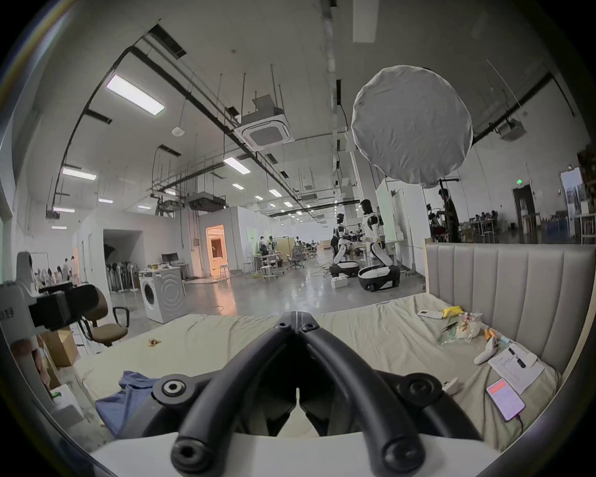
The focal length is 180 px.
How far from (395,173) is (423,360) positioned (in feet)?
3.909

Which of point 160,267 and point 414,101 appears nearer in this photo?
point 414,101

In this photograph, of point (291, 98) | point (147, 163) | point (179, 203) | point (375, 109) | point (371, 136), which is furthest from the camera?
point (179, 203)

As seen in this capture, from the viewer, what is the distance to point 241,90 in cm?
363.6

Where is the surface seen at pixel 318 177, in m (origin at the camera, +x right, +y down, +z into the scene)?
(1.050, -3.072, 8.656)

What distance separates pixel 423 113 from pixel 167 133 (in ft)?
22.990

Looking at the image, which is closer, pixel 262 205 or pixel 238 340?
pixel 238 340

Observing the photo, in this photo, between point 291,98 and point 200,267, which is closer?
point 291,98

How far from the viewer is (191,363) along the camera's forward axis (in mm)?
592

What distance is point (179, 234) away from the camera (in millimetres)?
7434

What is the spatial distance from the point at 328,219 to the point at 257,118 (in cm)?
571.6

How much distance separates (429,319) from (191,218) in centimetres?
908.9

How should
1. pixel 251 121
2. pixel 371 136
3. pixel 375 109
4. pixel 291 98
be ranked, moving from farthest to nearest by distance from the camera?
pixel 291 98 → pixel 251 121 → pixel 371 136 → pixel 375 109

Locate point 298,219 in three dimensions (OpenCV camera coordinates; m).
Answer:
(0.015, -0.895, 8.235)

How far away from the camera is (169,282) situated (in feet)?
7.601

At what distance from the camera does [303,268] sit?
22.825 feet

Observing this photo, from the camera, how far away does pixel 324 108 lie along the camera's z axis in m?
4.910

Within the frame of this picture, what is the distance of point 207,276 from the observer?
733.0 centimetres

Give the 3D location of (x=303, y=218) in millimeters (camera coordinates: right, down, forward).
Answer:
(262, -907, 8209)

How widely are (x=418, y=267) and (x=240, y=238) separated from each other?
6.612 metres

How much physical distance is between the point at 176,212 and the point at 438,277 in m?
9.559

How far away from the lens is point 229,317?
1208mm

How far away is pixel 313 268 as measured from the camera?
6.415 metres
